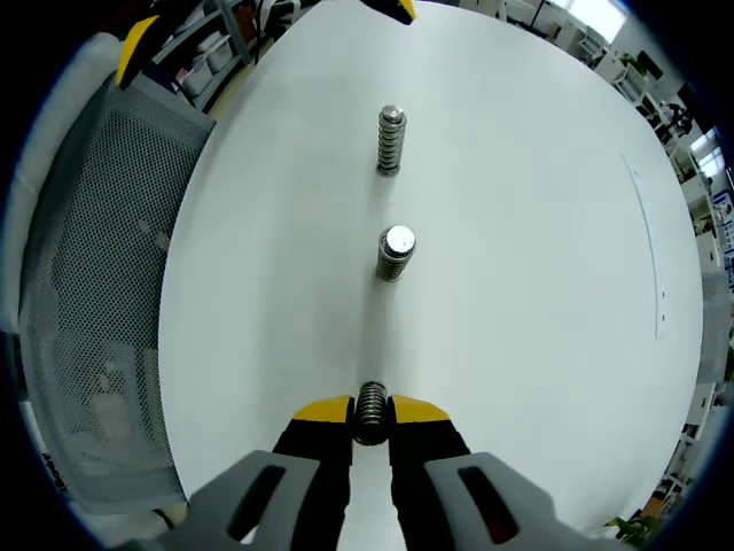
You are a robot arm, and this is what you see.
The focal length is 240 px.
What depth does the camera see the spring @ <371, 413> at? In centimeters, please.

approximately 9.5 cm

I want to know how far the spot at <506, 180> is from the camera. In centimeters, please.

approximately 16.5 cm

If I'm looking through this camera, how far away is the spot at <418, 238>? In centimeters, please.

approximately 15.8 cm

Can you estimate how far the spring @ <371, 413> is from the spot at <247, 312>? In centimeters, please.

approximately 10.9 cm

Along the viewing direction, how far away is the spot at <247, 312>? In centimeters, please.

approximately 15.1 cm

